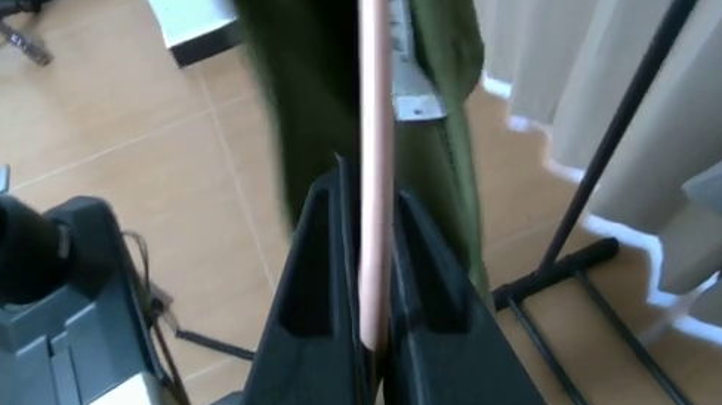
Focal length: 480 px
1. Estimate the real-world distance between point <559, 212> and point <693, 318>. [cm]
Approx. 36.1 centimetres.
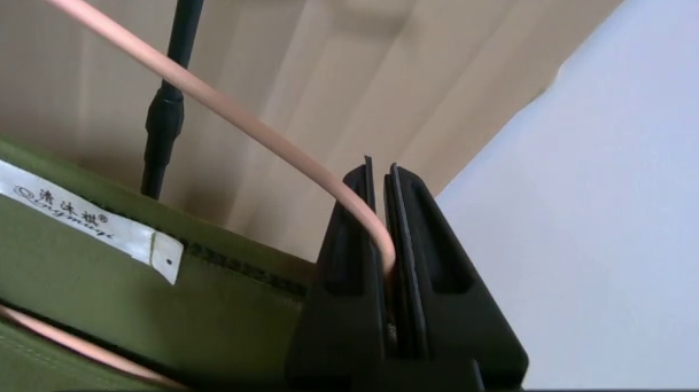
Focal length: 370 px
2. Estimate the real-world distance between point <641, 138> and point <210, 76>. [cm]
Approx. 90.2 centimetres.
